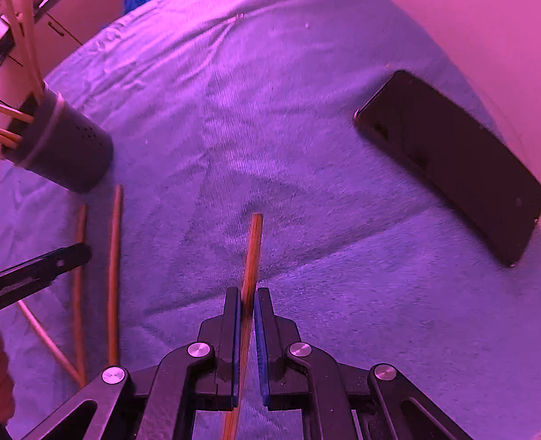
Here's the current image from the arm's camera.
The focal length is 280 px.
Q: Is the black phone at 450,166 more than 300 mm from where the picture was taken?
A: no
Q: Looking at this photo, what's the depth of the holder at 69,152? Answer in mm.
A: 193
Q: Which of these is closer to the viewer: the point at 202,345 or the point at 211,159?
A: point at 202,345
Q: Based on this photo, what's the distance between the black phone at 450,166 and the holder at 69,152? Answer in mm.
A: 307
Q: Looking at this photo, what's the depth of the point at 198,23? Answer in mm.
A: 273
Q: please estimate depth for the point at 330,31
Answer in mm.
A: 222
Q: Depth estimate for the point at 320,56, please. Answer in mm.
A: 216
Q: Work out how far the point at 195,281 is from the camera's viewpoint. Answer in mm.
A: 187
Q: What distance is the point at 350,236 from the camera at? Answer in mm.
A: 172
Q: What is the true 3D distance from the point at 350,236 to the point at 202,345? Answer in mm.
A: 122
